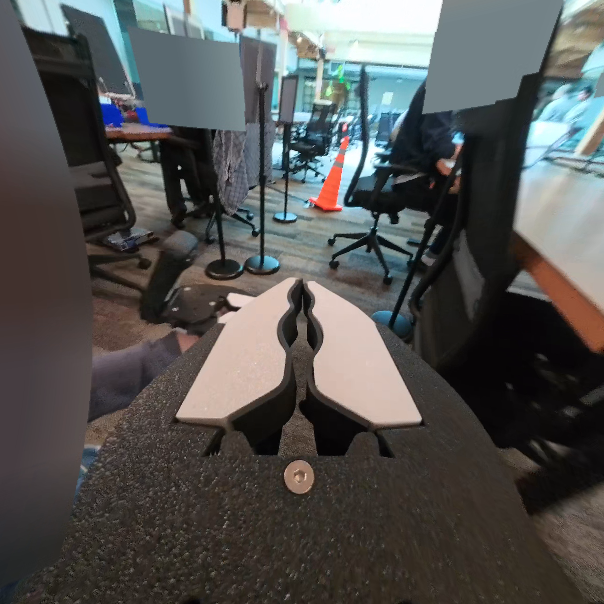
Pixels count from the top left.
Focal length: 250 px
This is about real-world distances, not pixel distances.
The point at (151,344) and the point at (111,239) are 1.930 m apart.
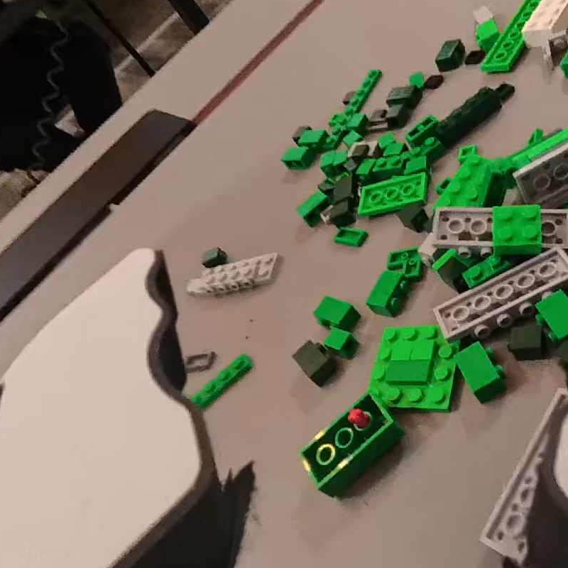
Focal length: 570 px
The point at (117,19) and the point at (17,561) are 4.244 m apart.
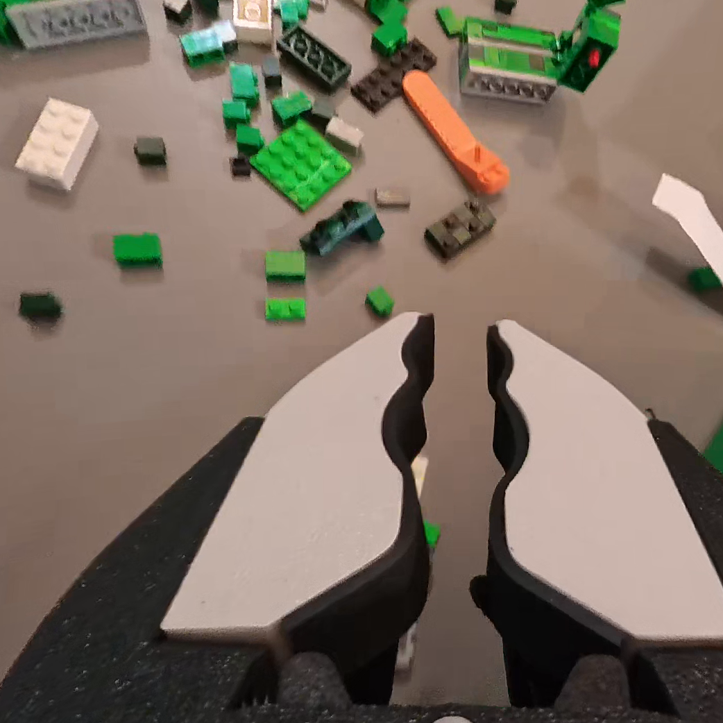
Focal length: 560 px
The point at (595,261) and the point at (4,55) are 0.275 m apart.
